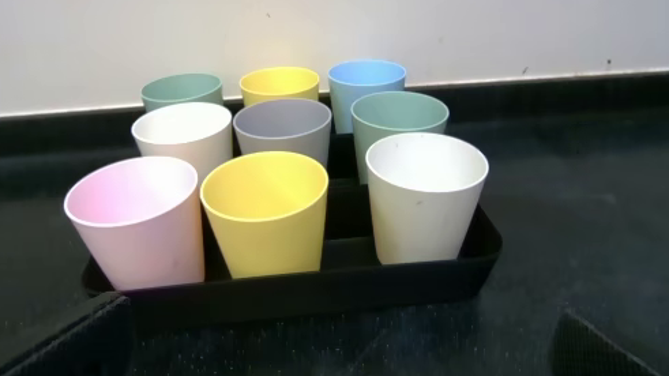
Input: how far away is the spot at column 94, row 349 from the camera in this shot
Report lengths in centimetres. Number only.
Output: 8
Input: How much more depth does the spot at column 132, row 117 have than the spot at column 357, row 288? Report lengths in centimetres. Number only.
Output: 21
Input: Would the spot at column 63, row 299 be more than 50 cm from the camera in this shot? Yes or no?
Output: no
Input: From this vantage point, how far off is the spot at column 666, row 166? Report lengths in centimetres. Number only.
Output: 44
